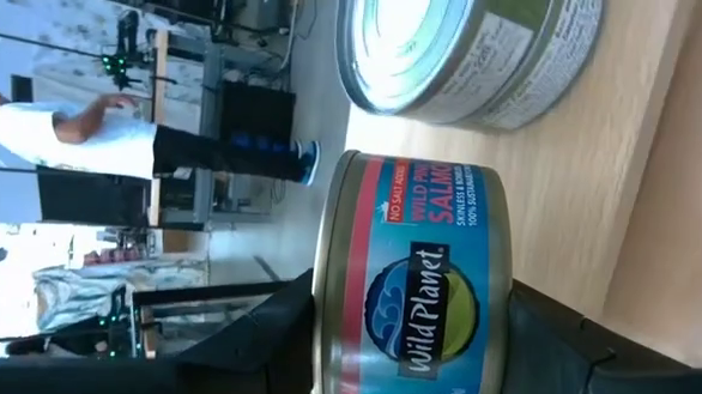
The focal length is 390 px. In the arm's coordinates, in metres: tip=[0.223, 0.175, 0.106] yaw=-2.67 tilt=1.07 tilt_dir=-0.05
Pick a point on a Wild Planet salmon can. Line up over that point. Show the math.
Wild Planet salmon can: pixel (415, 294)
Going straight down, the gripper lands at: (554, 278)
Error right in the picture: about 0.024 m, ignoring height (the point only appears left of the landing spot because of the viewpoint)
Error up in the picture: about 0.000 m
Picture right, in the arm's axes = (cos(yaw), sin(yaw)) = (cos(-2.67), sin(-2.67)) = (-0.891, -0.454)
Picture up, in the arm's axes = (-sin(yaw), cos(yaw)) = (0.454, -0.891)
Move = error right * picture right + error up * picture up = 0.024 * (-0.891, -0.454) + 0.000 * (0.454, -0.891) = (-0.021, -0.011) m
New position = tip + move = (0.223, 0.175) + (-0.021, -0.011) = (0.202, 0.164) m
Distance to move = sqrt((-0.021)^2 + (-0.011)^2) = 0.024 m
Lined up before the move (within 0.02 m)? 0.024 >= 0.02, so no
